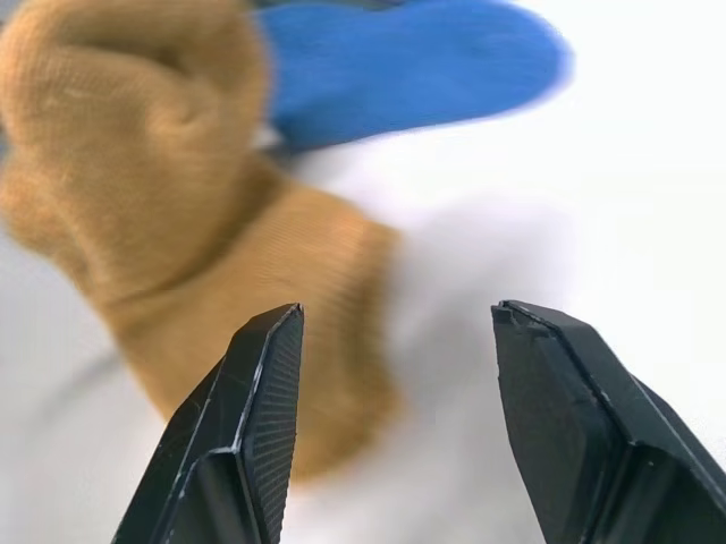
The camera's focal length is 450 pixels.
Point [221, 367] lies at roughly seven centimetres from the camera.
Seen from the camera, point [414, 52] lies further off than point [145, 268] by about eight centimetres.
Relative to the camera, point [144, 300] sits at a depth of fourteen centimetres.
